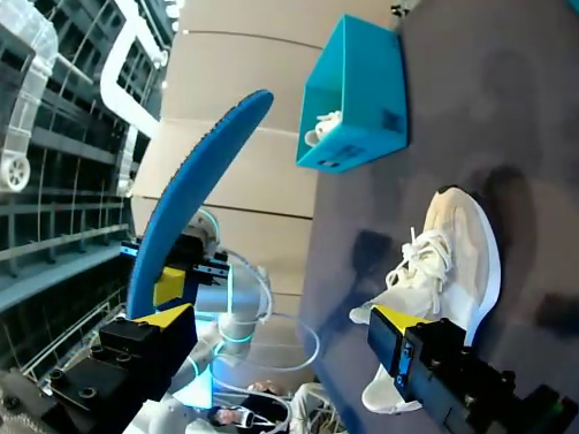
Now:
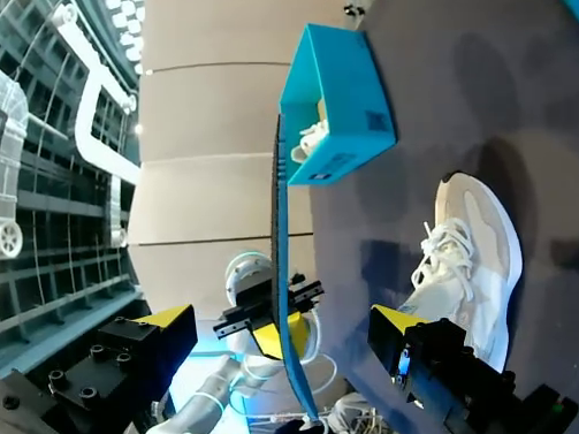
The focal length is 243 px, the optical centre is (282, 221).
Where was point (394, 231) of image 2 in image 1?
[386, 232]
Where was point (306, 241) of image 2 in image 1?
[303, 224]
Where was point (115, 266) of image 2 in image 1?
[116, 215]
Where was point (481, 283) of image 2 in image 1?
[452, 300]
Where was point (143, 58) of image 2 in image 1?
[182, 16]
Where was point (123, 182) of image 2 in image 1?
[140, 134]
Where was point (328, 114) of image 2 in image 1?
[345, 105]
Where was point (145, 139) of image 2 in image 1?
[169, 96]
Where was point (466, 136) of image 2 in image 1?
[474, 155]
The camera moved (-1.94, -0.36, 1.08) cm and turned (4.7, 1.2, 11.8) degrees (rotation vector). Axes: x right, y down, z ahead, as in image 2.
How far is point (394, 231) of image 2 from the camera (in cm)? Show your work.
Match in image 1: (386, 232)
Lens distortion: too large to triangulate
Estimated depth ≈ 44.1 cm
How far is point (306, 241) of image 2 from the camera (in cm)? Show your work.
Match in image 1: (303, 224)
Lens distortion: small
With the camera's turn undone = (303, 224) rotated by (-4.7, -1.2, -11.8) degrees = (300, 240)
Parallax in x = 300 - 306 = -6 px, too small to triangulate
Estimated depth ≈ 174.7 cm
